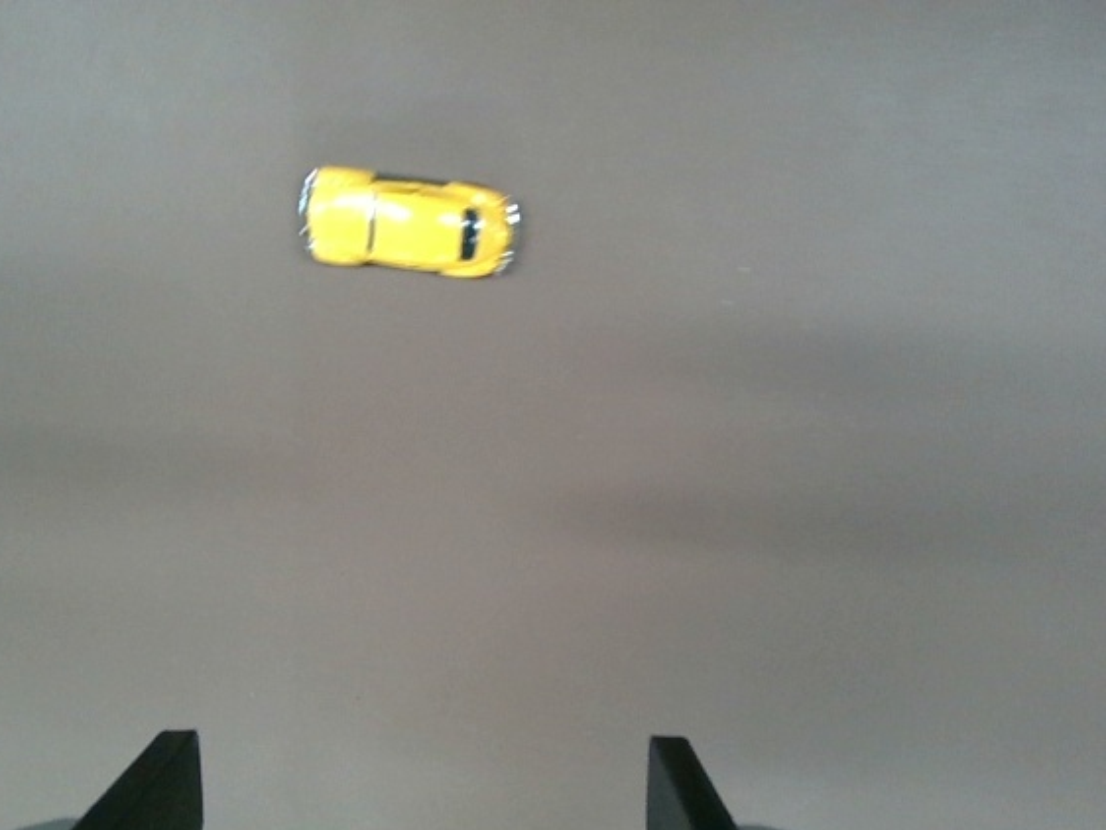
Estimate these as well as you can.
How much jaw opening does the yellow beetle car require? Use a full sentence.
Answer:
From the image, the width of the yellow beetle car is estimated at 4.4 centimetres.
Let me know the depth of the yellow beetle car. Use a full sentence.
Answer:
The estimated depth of the yellow beetle car from the camera is 38.0 centimetres.
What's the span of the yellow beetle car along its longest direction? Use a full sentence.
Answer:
Lengthwise, the yellow beetle car comes in at around 11.2 centimetres.
